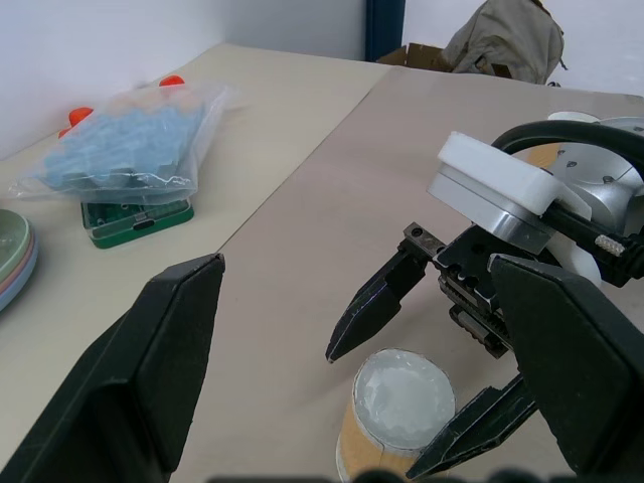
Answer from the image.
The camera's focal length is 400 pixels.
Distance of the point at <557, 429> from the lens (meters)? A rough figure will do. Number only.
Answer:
0.08
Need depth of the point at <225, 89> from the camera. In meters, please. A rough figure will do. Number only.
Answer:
0.54
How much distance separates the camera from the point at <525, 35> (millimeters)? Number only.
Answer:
1044
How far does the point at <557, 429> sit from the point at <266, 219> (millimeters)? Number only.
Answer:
373
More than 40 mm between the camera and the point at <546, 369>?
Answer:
yes
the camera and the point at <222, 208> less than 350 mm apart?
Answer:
no
